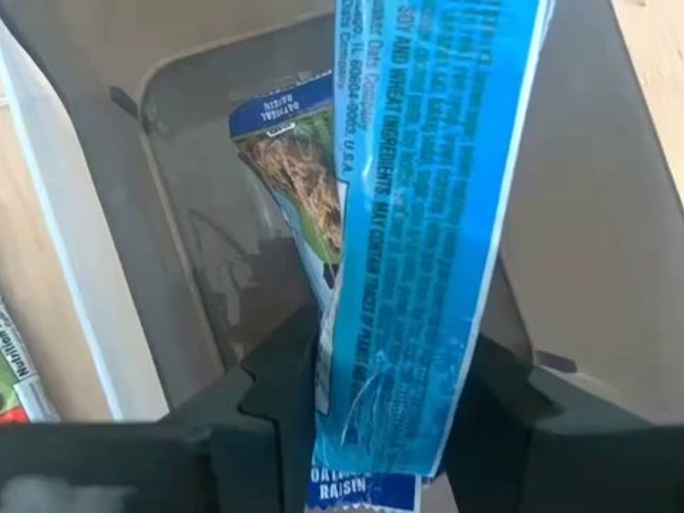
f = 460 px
### Estimate the true distance between the bin @ (x=660, y=257) and the blue bar @ (x=432, y=214). In centimetres, please. Round it.
Around 19 cm.

### At what distance from the camera does the blue bar @ (x=432, y=214) appear, in centimetres? Round it.
Around 6 cm.

### depth check: the surface at (x=100, y=198) beyond the bin @ (x=660, y=257)?
No.

### How far is it from the surface at (x=49, y=255) over to the surface at (x=388, y=453), in centimetres? Round it.
Around 15 cm.

### Measure the surface at (x=510, y=371) to the surface at (x=100, y=198), straight line. In centimetres, please. Round it.
Around 16 cm.

### Is the surface at (x=388, y=453) less than 12 cm out from the lens?
Yes.

### distance camera the surface at (x=190, y=191)
In centimetres, please. Round it.
Around 18 cm.

